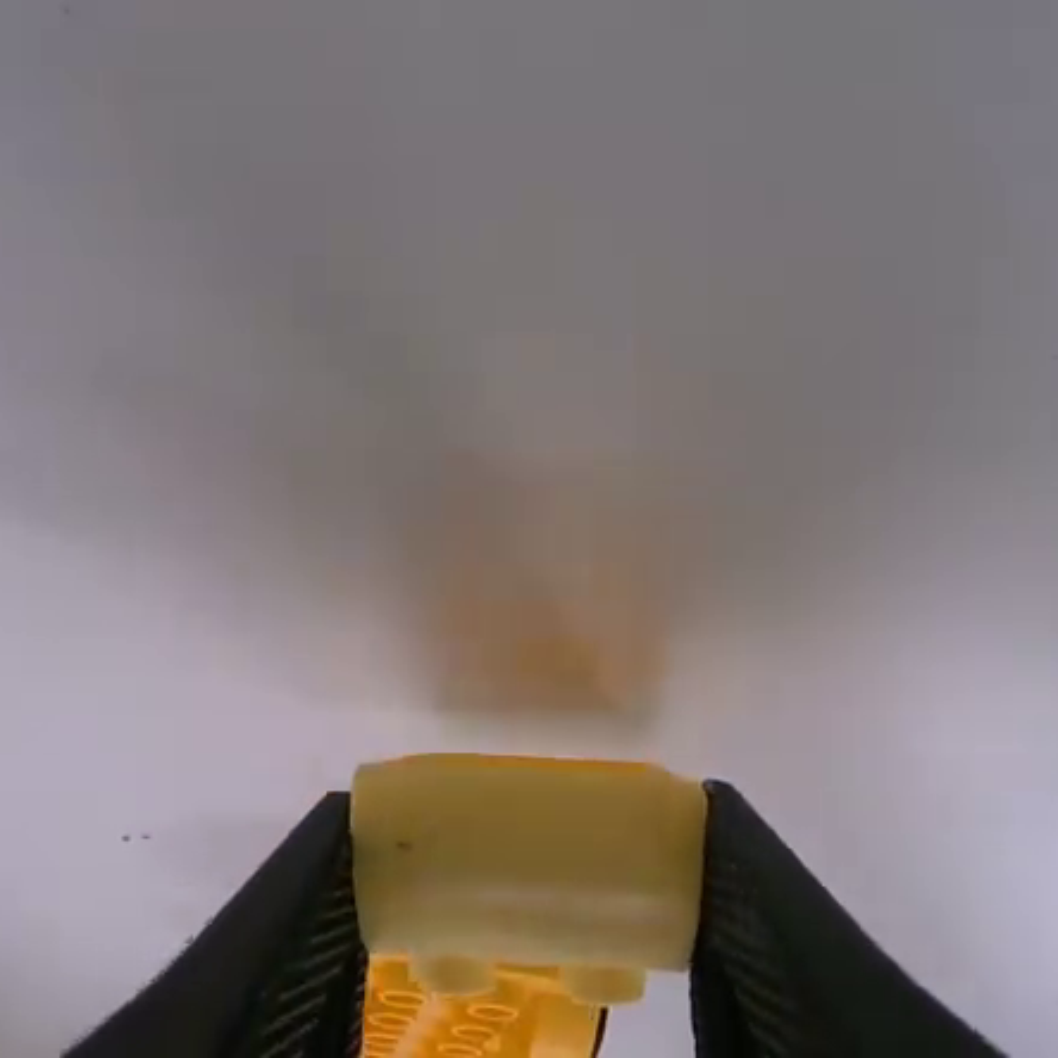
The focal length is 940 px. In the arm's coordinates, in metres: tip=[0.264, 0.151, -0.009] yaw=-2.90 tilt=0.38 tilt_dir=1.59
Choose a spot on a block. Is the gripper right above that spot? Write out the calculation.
Block: at (530, 870)
Spot straight below the gripper: (526, 839)
Error right in the picture: about 0.001 m
Error up in the picture: about 0.012 m (measured in the arm's xy plane; from this camera angle, the point appears below the landing spot)
Picture right, in the arm's axes = (cos(yaw), sin(yaw)) = (cos(-2.90), sin(-2.90)) = (-0.971, -0.239)
Picture up, in the arm's axes = (-sin(yaw), cos(yaw)) = (0.239, -0.971)
Move = error right * picture right + error up * picture up = 0.001 * (-0.971, -0.239) + 0.012 * (0.239, -0.971) = (0.002, -0.012) m
Target = tip + move = (0.264, 0.151) + (0.002, -0.012) = (0.266, 0.139) m
Length of the move = sqrt(0.002^2 + (-0.012)^2) = 0.012 m
Lined up (within 0.02 m)? 0.012 < 0.02, so yes
